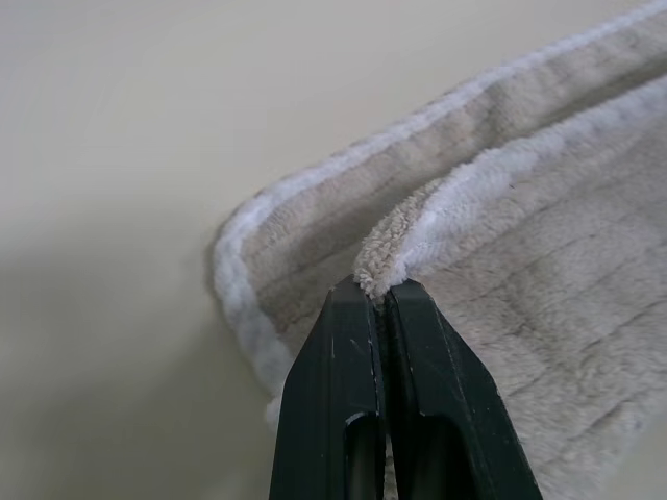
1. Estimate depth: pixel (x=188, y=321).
10.9 cm
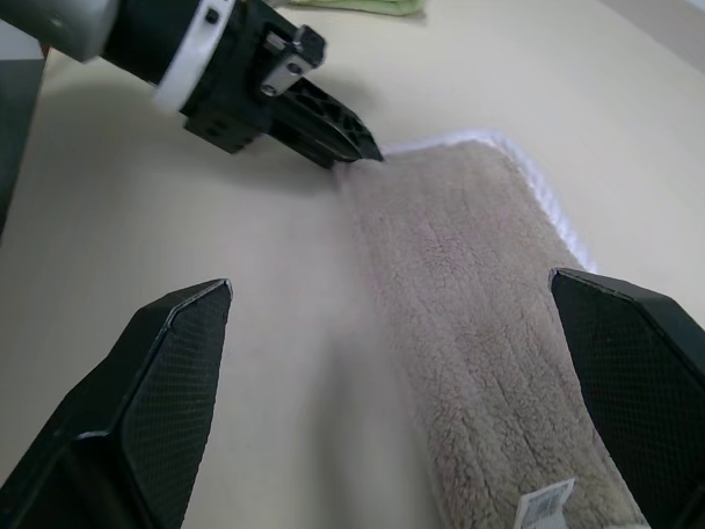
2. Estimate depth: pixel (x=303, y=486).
13.9 cm
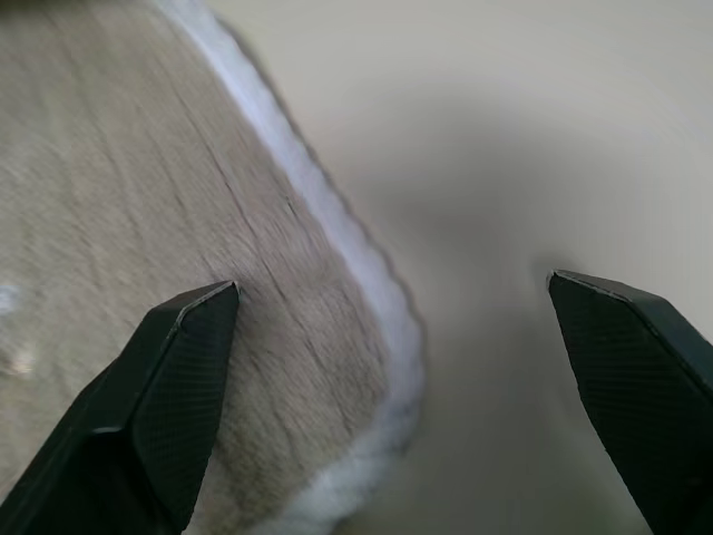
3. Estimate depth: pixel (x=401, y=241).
10.3 cm
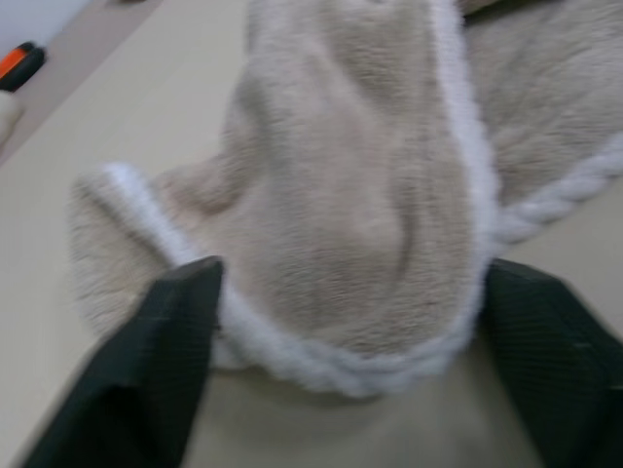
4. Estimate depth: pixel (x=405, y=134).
10.2 cm
